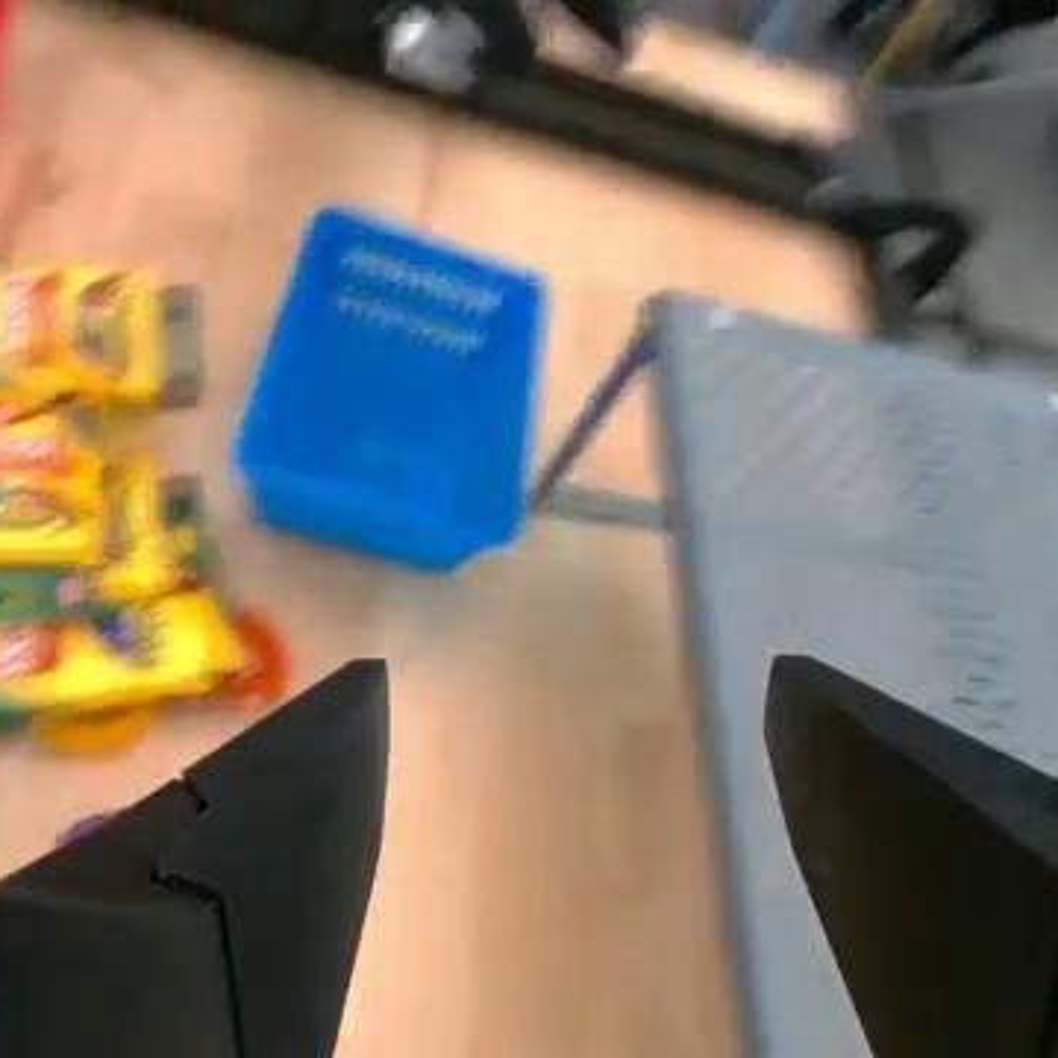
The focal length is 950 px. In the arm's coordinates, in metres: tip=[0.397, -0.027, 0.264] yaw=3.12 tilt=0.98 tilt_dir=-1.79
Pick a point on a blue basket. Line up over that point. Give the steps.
Blue basket: at (392, 389)
Going straight down, the gripper lands at: (290, 1007)
Offset right in the picture ≈ 0.016 m
Offset up in the picture ≈ 0.275 m
Picture right, in the arm's axes = (cos(yaw), sin(yaw)) = (cos(3.12), sin(3.12)) = (-1.000, 0.022)
Picture up, in the arm's axes = (-sin(yaw), cos(yaw)) = (-0.022, -1.000)
Move = offset right * picture right + offset up * picture up = 0.016 * (-1.000, 0.022) + 0.275 * (-0.022, -1.000) = (-0.022, -0.275) m
Target = tip + move = (0.397, -0.027) + (-0.022, -0.275) = (0.375, -0.302) m
Distance to move = sqrt((-0.022)^2 + (-0.275)^2) = 0.276 m
Lined up before moving (within 0.02 m)? 0.276 >= 0.02, so no
